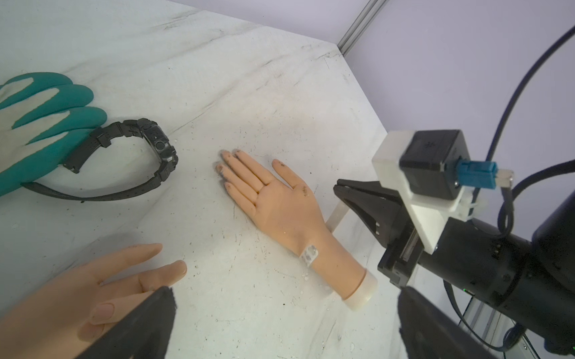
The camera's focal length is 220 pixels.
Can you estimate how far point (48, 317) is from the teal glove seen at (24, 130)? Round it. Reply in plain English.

The real-world distance between the teal glove seen at (24, 130) and point (48, 317) is approximately 16 cm.

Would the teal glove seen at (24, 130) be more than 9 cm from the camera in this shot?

yes

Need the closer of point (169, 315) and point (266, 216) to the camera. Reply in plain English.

Of point (266, 216) and point (169, 315), the one nearer the lens is point (169, 315).

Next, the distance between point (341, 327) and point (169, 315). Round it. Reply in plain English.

A string stretched from point (341, 327) to point (169, 315) would measure 29 cm.

